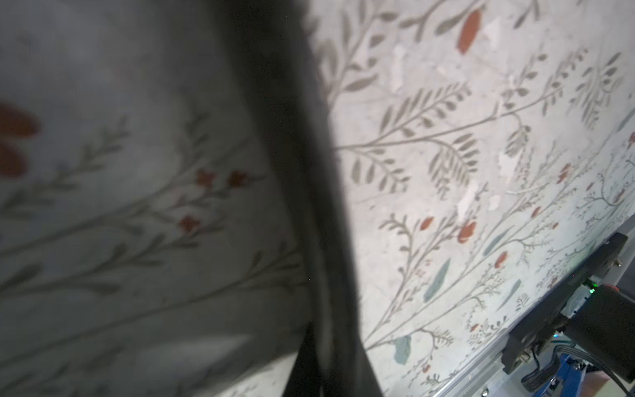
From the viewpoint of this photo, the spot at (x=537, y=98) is 10 cm away.
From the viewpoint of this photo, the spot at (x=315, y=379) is 7 cm away.
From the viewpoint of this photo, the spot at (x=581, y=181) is 17 cm away.
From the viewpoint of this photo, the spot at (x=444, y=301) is 14 cm away.
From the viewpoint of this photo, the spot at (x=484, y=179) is 11 cm away.
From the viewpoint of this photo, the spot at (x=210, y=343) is 8 cm away.
